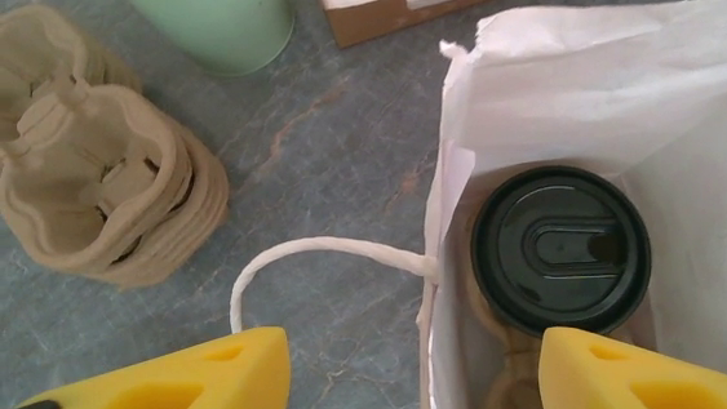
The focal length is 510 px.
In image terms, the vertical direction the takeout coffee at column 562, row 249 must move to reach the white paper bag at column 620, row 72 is up.
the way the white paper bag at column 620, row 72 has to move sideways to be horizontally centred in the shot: left.
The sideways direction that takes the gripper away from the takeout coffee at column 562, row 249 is left.
